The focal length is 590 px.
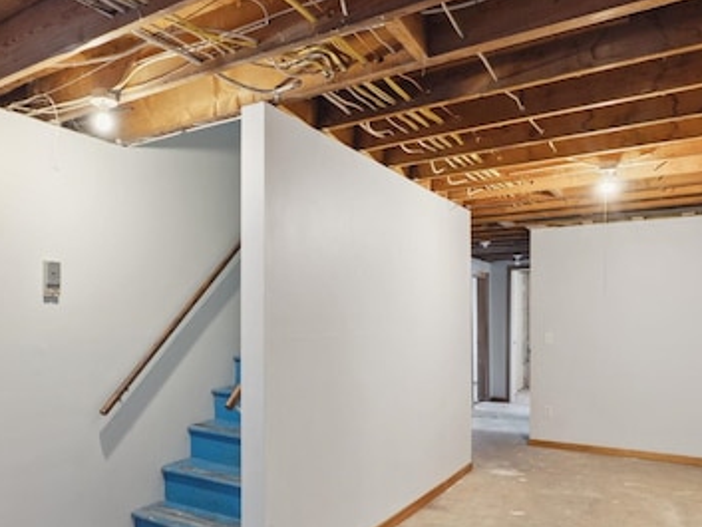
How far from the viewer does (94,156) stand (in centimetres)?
294

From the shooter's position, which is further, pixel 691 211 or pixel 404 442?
pixel 691 211

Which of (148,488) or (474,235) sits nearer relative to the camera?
(148,488)

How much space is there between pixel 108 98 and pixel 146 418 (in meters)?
1.72

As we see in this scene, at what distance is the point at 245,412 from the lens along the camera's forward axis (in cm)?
246

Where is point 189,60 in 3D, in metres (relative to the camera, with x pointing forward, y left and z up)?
(2.33, 0.64, 0.79)

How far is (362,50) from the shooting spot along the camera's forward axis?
2.55 m

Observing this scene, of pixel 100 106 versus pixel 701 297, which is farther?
pixel 701 297

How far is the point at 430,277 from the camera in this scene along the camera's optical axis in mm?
4292

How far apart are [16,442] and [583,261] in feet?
17.6

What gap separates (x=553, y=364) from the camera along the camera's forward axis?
6141 mm

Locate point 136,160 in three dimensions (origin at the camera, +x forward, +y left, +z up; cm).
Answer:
(321, 120, 57)

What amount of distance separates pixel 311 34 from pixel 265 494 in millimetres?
1800

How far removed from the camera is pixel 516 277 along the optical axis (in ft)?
33.7

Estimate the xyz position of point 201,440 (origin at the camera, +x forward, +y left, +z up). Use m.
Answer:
(3.35, 0.90, -1.06)

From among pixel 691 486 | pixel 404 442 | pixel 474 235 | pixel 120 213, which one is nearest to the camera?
pixel 120 213

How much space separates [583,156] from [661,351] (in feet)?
8.77

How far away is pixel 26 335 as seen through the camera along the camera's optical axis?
2.50m

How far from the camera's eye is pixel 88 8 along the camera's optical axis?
2.08m

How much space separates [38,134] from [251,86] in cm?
103

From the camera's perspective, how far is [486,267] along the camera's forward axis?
9.46 m

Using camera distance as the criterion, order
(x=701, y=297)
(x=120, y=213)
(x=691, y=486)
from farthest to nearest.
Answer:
(x=701, y=297)
(x=691, y=486)
(x=120, y=213)

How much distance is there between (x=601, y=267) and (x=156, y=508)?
4753 millimetres
